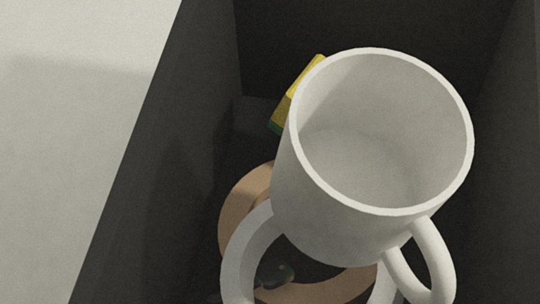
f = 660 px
Operator: What's the depth of the point at (301, 66) in this frame in cm? Answer in JSON.
Robot: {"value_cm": 49.6}
Operator: Distance of the mug located at (374, 158) relative to the key located at (266, 277) in cm? Answer in JSON.
Robot: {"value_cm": 9.8}
Operator: Say the depth of the point at (43, 163). Use cm. Answer in JSON.
Robot: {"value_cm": 51.2}
Operator: How much distance separates the camera from the mug located at (374, 158) in cm? Answer in JSON.
Robot: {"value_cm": 35.7}
